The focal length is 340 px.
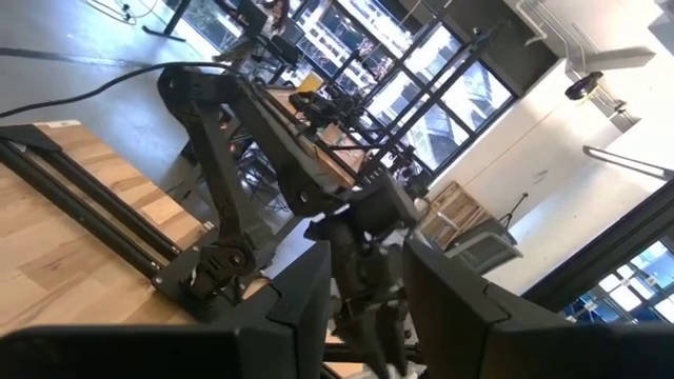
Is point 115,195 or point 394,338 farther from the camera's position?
point 115,195

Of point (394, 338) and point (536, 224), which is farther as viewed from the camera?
point (536, 224)

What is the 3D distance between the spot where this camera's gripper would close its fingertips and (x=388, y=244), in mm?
310

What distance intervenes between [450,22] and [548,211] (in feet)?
7.574

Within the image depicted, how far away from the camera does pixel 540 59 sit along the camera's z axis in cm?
371.4

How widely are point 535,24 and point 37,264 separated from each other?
443.8cm

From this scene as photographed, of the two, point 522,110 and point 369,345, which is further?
point 522,110

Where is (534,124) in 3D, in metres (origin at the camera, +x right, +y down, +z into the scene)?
(2.165, -0.754, 3.757)

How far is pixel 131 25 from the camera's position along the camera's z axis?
352.0cm

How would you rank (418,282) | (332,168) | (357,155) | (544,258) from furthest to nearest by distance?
(544,258)
(357,155)
(332,168)
(418,282)

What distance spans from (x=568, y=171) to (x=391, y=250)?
4.172m

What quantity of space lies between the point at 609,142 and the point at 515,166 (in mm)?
953

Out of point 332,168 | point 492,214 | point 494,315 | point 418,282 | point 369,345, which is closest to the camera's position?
point 494,315

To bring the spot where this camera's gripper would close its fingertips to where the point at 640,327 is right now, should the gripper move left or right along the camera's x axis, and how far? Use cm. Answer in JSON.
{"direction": "right", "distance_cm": 2.1}

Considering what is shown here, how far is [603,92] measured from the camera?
3610 mm

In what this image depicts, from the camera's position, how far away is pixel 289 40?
3.534 m

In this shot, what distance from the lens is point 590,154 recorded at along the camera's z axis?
3659 millimetres

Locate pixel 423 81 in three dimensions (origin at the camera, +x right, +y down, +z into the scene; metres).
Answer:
(0.856, -1.124, 3.442)

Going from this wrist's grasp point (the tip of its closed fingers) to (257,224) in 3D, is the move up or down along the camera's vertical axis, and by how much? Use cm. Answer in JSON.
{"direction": "down", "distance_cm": 2.9}

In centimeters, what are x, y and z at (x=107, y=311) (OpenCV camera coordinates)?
(-30.0, 15.4, 43.8)

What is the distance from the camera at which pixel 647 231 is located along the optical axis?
0.405m

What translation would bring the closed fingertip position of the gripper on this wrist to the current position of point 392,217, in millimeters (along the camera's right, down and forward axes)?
(55, 11, 308)

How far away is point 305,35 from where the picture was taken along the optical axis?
11.500 ft

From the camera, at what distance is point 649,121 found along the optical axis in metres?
3.340

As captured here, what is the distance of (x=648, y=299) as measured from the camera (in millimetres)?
3461

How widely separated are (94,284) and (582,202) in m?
4.246

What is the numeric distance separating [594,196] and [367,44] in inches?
111.38
